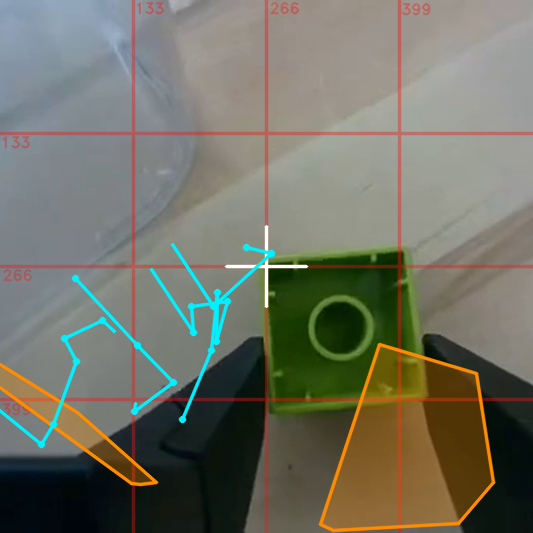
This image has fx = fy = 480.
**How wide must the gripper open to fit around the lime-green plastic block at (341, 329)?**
Just about 0.032 m.

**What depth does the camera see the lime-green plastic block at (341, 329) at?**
Looks like 0.103 m.

